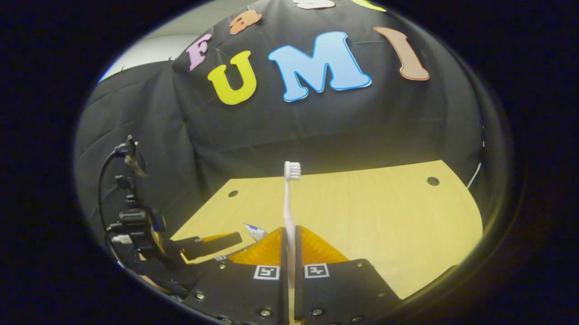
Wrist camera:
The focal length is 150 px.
**Question:** Compared to the spot at pixel 284,236, how much farther from the lens is the spot at pixel 334,243 in cm? Digits only.
**Answer:** 17.6

**Question:** Let me know the depth of the spot at pixel 236,150. (Unit: cm) Digits only.
**Answer:** 81.9

**Question:** For this image, determine the depth of the spot at pixel 274,66. (Unit: cm) Digits only.
**Answer:** 50.6

**Question:** Could you estimate how far the spot at pixel 272,164 is from the camera in cm? Digits only.
**Answer:** 77.7

**Question:** How far from the spot at pixel 274,66 is the spot at pixel 272,164 in cm? Digits only.
**Answer:** 57.0

**Question:** Give the depth of the spot at pixel 327,203 relative to the camera. (Unit: cm) Digits only.
**Answer:** 44.0

**Question:** If I'm looking through this camera, how far away is the spot at pixel 368,173 in cm? Digits only.
**Answer:** 51.9

**Question:** How far do you reckon the spot at pixel 236,150 is from the spot at pixel 327,203 in cm? Digits only.
**Answer:** 62.8

